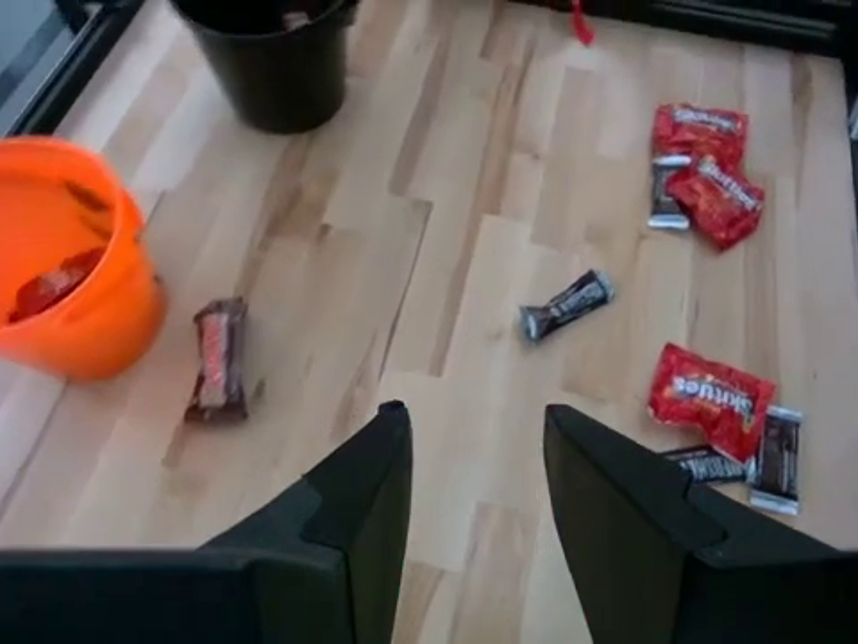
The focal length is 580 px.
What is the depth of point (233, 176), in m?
0.512
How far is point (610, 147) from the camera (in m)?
0.532
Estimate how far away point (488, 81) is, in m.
0.566
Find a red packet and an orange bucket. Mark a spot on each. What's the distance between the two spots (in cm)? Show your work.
Red packet: at (710, 396), depth ≈ 41.3 cm
Orange bucket: at (22, 203), depth ≈ 41.0 cm
Offset in the image plane ≈ 51.2 cm
Depth offset = 41.3 - 41.0 = 0.3 cm
Distance = √(offset in the image plane² + depth offset²) = √(51.2² + 0.3²) = 51.2 cm
